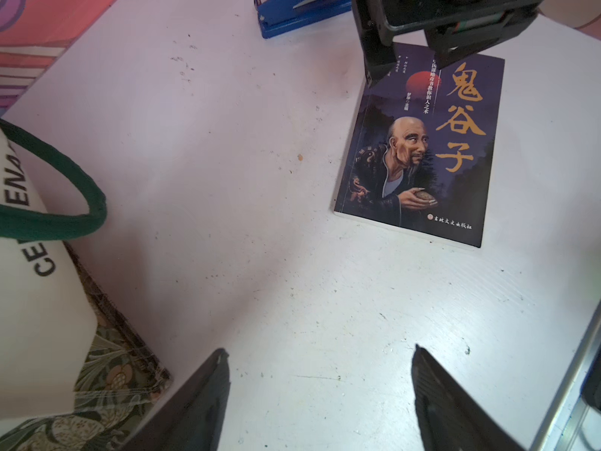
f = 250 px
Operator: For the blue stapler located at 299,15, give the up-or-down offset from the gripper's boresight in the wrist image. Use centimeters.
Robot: up: 16.4
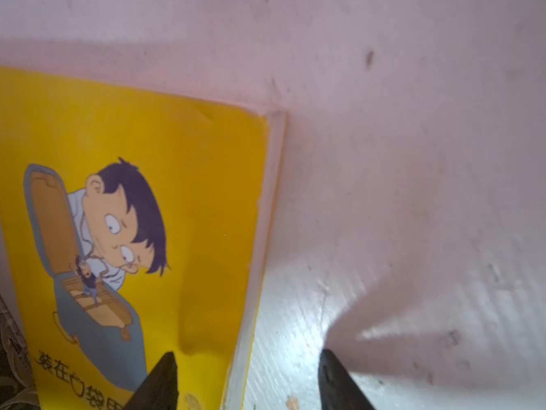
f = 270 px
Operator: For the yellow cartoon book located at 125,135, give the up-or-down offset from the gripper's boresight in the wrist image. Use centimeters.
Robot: up: 6.7
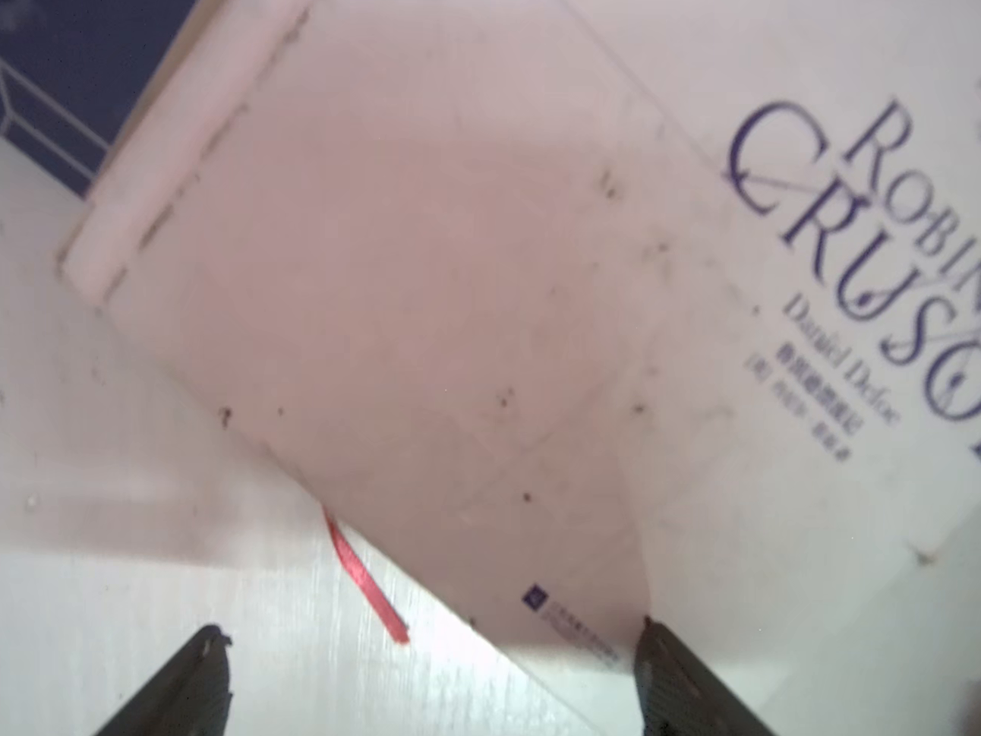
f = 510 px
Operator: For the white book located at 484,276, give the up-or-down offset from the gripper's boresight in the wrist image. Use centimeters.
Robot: up: 6.3
